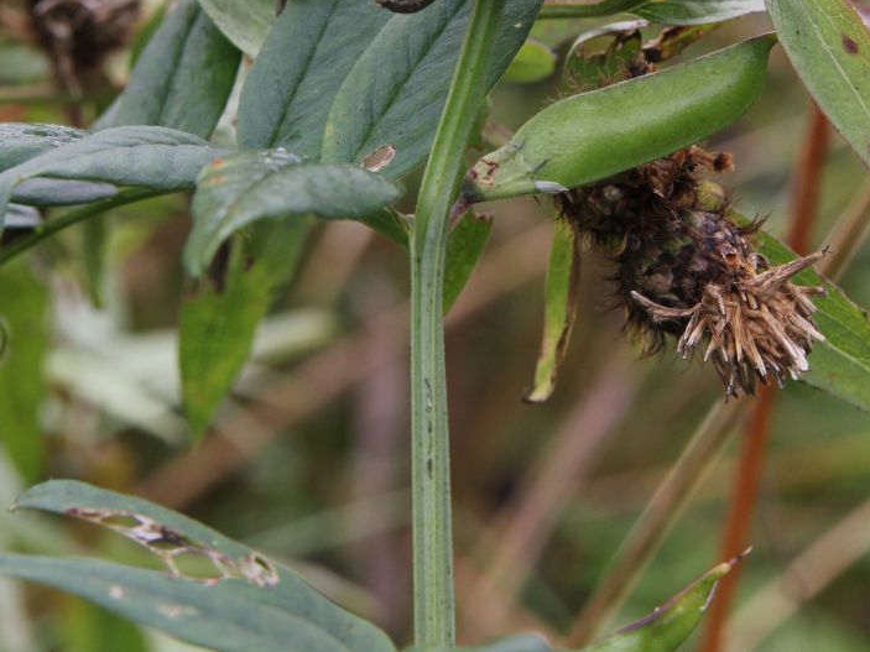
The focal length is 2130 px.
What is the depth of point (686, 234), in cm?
22.9
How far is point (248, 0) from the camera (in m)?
0.266
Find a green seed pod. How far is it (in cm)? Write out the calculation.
Position in the image: (621, 125)
Edges: (463, 192), (769, 55)
Apparent size = sqrt((769 - 463)^2 + (192 - 55)^2) = 335 px
Real size: about 3.3 cm
Depth = focal length * real size / apparent size = 2130 * 3.3 / 335 = 21.0 cm
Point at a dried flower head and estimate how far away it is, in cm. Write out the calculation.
Position in the image: (698, 271)
Edges: (608, 181), (798, 371)
Apparent size = sqrt((798 - 608)^2 + (371 - 181)^2) = 269 px
Real size: about 2.9 cm
Depth = focal length * real size / apparent size = 2130 * 2.9 / 269 = 23.0 cm
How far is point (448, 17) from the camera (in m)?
0.229
